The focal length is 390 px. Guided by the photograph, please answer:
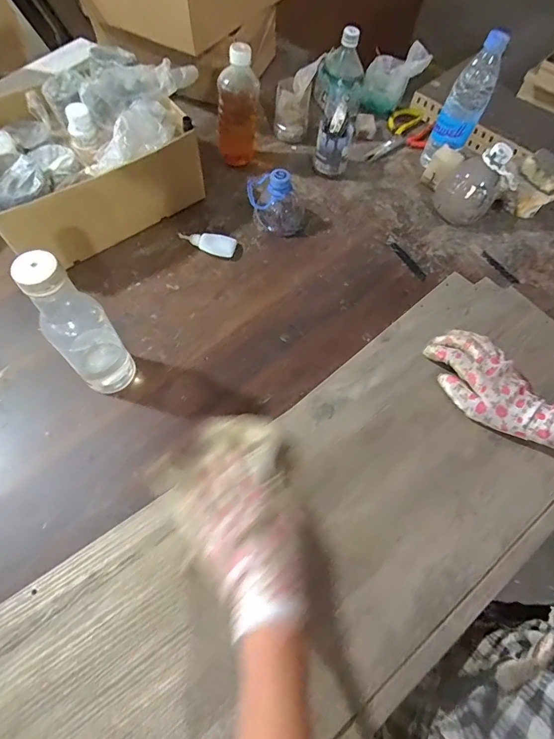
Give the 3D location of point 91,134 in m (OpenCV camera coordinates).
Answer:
(-0.280, -0.355, 0.586)

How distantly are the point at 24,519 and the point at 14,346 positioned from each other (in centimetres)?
23.1

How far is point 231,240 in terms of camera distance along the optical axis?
0.627 meters

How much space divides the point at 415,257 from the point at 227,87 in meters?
0.403

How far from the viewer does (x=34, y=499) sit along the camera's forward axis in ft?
1.456

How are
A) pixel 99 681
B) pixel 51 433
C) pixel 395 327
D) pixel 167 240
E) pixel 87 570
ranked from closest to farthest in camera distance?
pixel 99 681, pixel 87 570, pixel 51 433, pixel 395 327, pixel 167 240

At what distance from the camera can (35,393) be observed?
500mm

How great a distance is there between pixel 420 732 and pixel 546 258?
0.671m

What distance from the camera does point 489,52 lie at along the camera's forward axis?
0.574 metres

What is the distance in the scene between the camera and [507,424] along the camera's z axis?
435 mm

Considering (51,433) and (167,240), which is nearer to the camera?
(51,433)

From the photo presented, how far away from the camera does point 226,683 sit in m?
0.339

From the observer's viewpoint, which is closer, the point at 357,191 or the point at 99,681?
the point at 99,681

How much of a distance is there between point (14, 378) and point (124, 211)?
289mm

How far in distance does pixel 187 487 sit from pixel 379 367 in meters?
0.282

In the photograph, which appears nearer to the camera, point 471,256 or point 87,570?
point 87,570

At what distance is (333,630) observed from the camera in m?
0.362

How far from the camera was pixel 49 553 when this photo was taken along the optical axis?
416mm

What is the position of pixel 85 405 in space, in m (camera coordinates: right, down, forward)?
(-0.245, 0.046, 0.498)

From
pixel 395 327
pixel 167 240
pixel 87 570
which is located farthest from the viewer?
pixel 167 240

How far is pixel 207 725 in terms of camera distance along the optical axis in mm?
328

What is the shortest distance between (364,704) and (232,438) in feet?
0.884

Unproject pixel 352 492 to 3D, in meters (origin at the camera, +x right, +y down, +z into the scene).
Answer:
(0.082, 0.134, 0.425)
